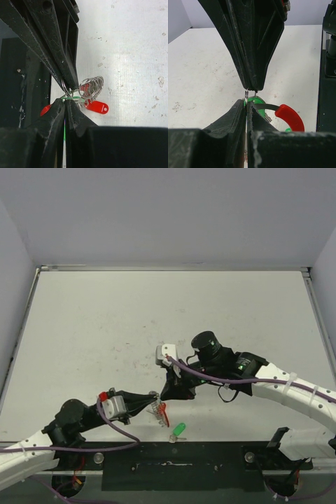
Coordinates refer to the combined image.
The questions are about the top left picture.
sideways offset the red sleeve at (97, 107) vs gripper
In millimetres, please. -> Right by 61 mm.
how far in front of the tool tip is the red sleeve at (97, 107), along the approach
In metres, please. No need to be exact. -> About 0.07 m.
